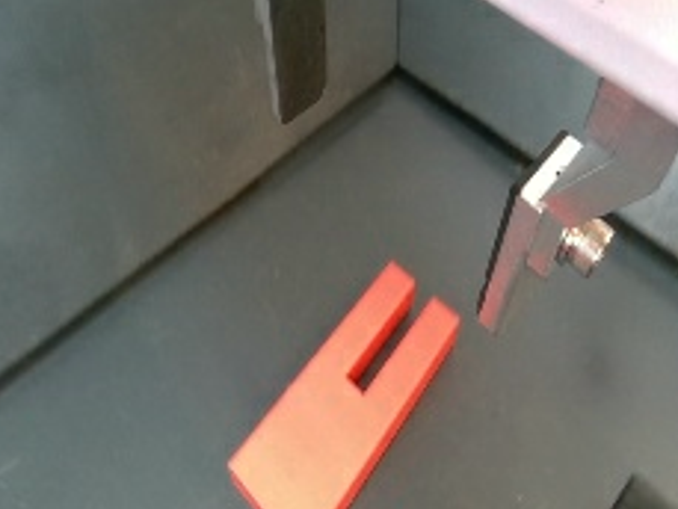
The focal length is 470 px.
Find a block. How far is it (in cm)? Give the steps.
Pixel: (318, 445)
Opposite edges: (294, 380), (387, 442)
Apparent span = √((387 - 294)² + (442 - 380)²) = 112 px
True span ≈ 4.2 cm
Distance from the camera = focal length · true span / apparent span = 470 · 4.2 / 112 = 17.6 cm
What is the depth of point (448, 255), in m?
0.246
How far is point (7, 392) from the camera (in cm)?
20.2
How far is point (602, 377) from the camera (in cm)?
21.2
